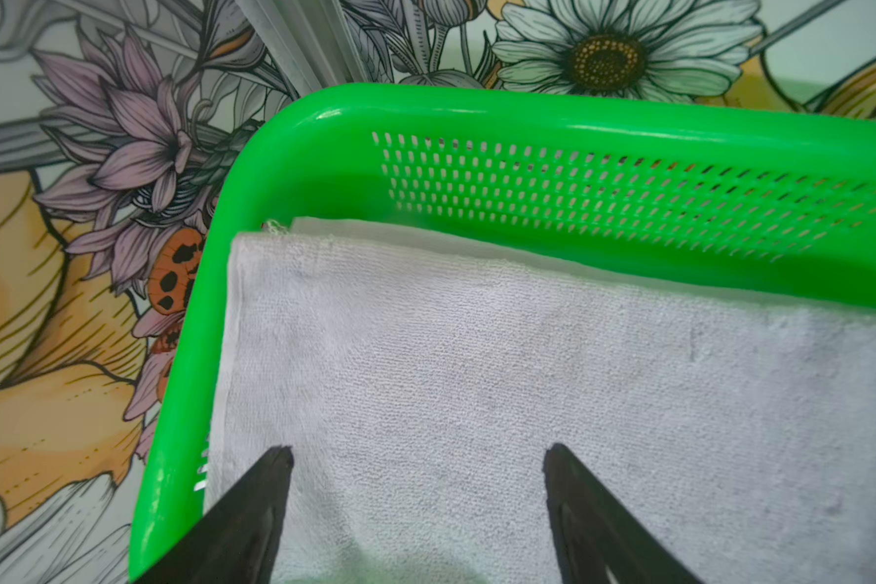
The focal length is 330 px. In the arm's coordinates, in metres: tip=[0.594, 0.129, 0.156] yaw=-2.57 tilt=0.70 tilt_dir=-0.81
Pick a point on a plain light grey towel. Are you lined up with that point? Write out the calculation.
Plain light grey towel: pixel (412, 363)
Going straight down, the gripper lands at: (441, 415)
Gap right in the image ≈ -0.014 m
Gap up in the image ≈ 0.026 m
Image right, in the arm's axes = (cos(yaw), sin(yaw)) = (cos(-2.57), sin(-2.57)) = (-0.841, -0.541)
Image up, in the arm's axes = (-sin(yaw), cos(yaw)) = (0.541, -0.841)
Move = gap right · image right + gap up · image up = -0.014 · (-0.841, -0.541) + 0.026 · (0.541, -0.841) = (0.026, -0.014) m
Goal = tip + move = (0.594, 0.129) + (0.026, -0.014) = (0.620, 0.115) m
Distance to move = √(0.026² + (-0.014)²) = 0.030 m
Lined up (within 0.02 m)? 0.030 ≥ 0.02, so no
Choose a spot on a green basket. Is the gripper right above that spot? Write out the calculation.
Green basket: pixel (751, 200)
Going straight down, the gripper lands at: (441, 415)
Gap right in the image ≈ 0.155 m
Gap up in the image ≈ 0.097 m
Image right, in the arm's axes = (cos(yaw), sin(yaw)) = (cos(-2.57), sin(-2.57)) = (-0.841, -0.541)
Image up, in the arm's axes = (-sin(yaw), cos(yaw)) = (0.541, -0.841)
Move = gap right · image right + gap up · image up = 0.155 · (-0.841, -0.541) + 0.097 · (0.541, -0.841) = (-0.078, -0.165) m
Goal = tip + move = (0.594, 0.129) + (-0.078, -0.165) = (0.516, -0.036) m
Distance to move = √((-0.078)² + (-0.165)²) = 0.183 m
Lined up (within 0.02 m)? 0.183 ≥ 0.02, so no
